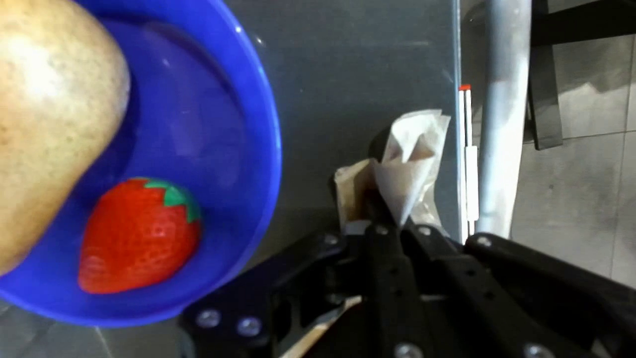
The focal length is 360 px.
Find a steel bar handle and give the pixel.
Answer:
(505,109)

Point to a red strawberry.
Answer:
(141, 238)

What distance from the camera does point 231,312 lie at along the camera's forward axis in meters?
0.087

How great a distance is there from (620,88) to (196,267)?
1.244 metres

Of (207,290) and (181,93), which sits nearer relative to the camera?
(207,290)

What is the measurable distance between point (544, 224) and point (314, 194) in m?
1.171

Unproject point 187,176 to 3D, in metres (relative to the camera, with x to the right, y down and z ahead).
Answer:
(-0.061, -0.001, 0.169)

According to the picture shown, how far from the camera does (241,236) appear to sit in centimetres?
14.1

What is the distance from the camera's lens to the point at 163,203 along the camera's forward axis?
0.137m

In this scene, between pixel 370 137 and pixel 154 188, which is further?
pixel 370 137

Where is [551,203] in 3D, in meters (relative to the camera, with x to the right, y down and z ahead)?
(0.696, 0.072, 1.090)

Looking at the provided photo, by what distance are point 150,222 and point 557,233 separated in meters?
1.272

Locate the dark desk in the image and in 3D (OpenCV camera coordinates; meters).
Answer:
[322, 59], at (0.002, -0.051, 0.156)

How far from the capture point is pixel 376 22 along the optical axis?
151 mm

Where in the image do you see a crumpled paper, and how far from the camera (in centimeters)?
(412, 164), 13.6 centimeters

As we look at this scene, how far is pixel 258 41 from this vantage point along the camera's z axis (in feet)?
0.508

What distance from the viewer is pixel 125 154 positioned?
167mm

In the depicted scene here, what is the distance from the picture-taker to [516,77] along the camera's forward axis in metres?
0.234

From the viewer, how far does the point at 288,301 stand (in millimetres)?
100

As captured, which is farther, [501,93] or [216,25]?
[501,93]

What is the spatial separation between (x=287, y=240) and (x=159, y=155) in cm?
7.1

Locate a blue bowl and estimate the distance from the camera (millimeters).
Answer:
(271, 149), 124 millimeters
